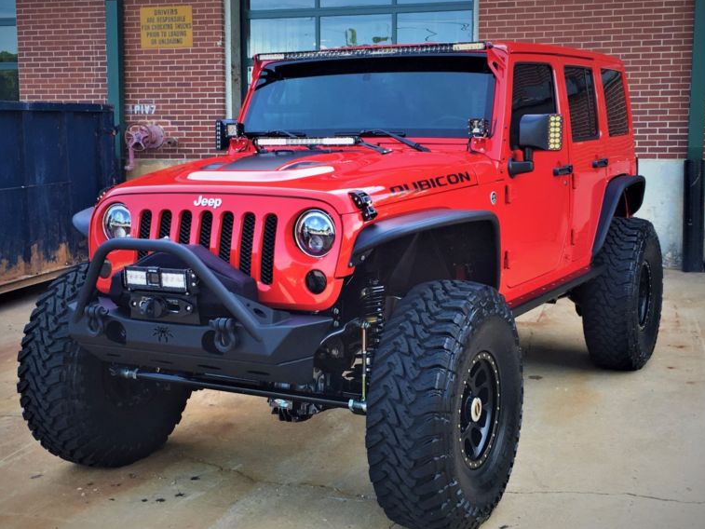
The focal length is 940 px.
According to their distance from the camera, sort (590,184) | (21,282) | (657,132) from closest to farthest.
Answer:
(590,184) → (21,282) → (657,132)

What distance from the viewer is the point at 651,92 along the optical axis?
1002cm

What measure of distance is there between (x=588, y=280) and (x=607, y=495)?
1.88 m

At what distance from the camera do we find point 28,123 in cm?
856

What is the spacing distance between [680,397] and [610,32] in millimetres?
5760

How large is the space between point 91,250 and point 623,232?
3.36 meters

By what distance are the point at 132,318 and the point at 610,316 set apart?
3.21 meters

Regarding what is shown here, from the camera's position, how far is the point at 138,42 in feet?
37.8

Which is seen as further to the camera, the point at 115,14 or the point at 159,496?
the point at 115,14

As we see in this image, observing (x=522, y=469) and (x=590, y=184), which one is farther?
(x=590, y=184)

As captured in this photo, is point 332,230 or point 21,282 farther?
point 21,282

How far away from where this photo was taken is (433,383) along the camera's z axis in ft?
11.1

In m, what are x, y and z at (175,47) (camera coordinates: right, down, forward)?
(-2.16, -2.64, 11.41)

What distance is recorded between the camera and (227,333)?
132 inches

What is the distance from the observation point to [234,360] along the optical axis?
3393 mm

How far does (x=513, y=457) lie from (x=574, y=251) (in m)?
1.81

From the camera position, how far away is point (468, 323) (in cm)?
357

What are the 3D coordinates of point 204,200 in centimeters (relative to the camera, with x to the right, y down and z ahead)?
(-57, -25, 363)

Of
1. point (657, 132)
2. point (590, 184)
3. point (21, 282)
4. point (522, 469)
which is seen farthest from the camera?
point (657, 132)

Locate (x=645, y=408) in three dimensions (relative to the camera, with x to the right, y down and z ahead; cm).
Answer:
(163, 80, 519)

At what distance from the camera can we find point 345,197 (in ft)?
11.4

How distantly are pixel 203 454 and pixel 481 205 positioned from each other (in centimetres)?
181

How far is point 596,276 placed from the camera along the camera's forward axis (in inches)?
220
